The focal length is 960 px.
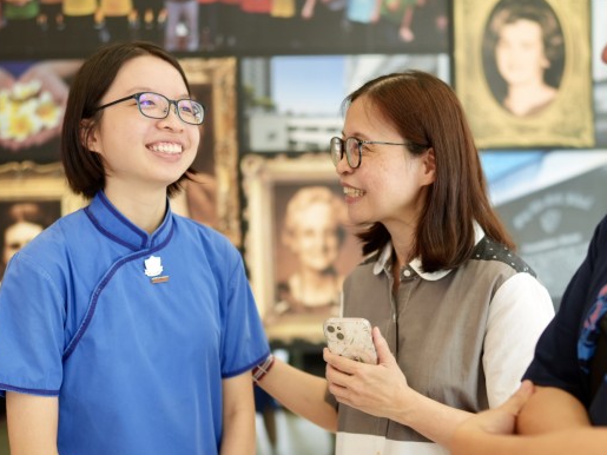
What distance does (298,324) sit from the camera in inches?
172

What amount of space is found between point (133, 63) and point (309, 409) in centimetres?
90

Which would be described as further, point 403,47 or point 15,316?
point 403,47

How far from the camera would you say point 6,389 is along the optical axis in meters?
1.88

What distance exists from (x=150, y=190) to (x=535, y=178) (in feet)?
8.72

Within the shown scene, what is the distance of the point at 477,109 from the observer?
4359 millimetres

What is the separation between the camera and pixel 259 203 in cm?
438

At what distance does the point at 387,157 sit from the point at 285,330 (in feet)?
7.93

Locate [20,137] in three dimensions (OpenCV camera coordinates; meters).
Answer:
(-1.23, -0.39, 4.40)

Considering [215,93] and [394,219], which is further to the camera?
[215,93]

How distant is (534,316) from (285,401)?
741mm

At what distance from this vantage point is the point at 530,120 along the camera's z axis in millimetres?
4359

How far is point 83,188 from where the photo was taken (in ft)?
7.18

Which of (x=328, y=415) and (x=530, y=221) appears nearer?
(x=328, y=415)

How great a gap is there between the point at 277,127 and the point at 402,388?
2637 millimetres

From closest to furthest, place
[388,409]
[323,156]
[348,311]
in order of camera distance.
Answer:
[388,409]
[348,311]
[323,156]

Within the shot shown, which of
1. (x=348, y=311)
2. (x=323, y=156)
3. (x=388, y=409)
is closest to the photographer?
(x=388, y=409)

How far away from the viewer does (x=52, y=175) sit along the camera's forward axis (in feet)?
14.4

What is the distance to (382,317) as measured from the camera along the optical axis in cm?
211

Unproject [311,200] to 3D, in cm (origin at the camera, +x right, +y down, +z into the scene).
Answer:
(4, -12, 439)

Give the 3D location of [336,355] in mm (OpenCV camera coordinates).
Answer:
(68, 262, 1963)

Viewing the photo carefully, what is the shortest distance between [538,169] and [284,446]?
171 cm

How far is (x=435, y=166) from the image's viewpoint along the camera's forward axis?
206cm
